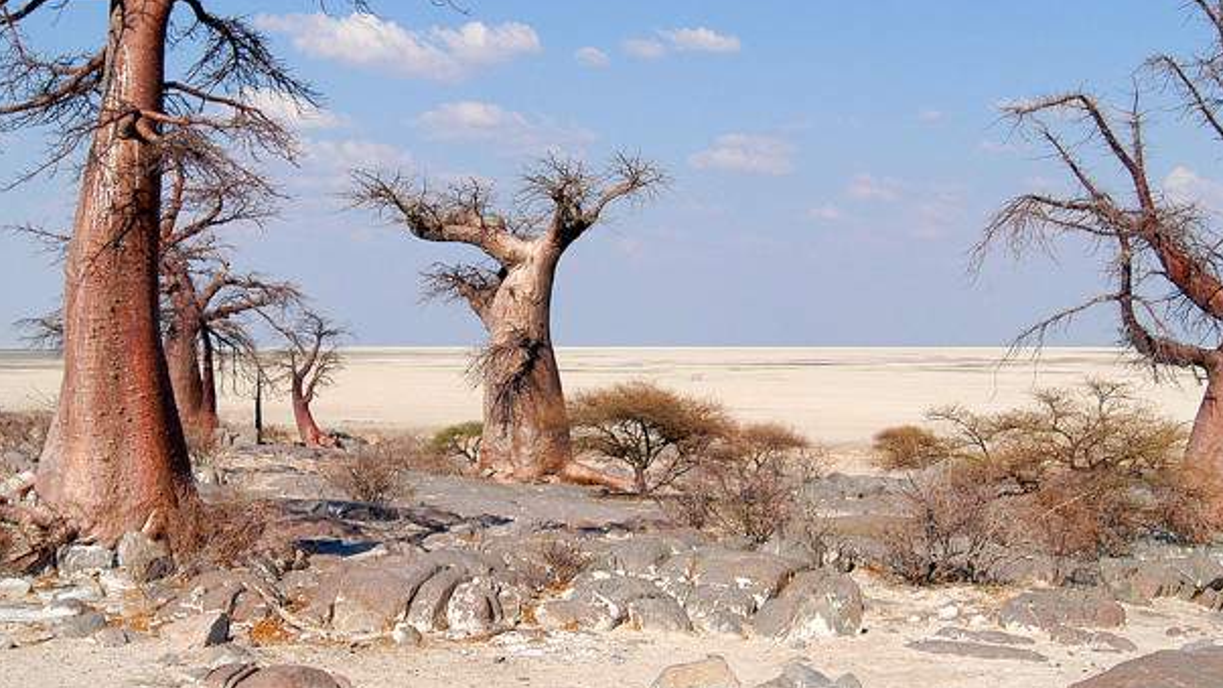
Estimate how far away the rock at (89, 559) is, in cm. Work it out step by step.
Endpoints: (56, 560), (114, 559)
Physical span ≈ 35.9 cm
Apparent span = sqrt((114 - 56)^2 + (560 - 559)^2) = 58 px
Focal length ≈ 1500 px
Depth = focal length * physical span / apparent span = 1500 * 35.9 / 58 = 928.4 cm
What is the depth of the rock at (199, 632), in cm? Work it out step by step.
Endpoints: (173, 639), (232, 625)
Physical span ≈ 32.6 cm
Apparent span = sqrt((232 - 173)^2 + (639 - 625)^2) = 61 px
Depth = focal length * physical span / apparent span = 1500 * 32.6 / 61 = 801.6 cm
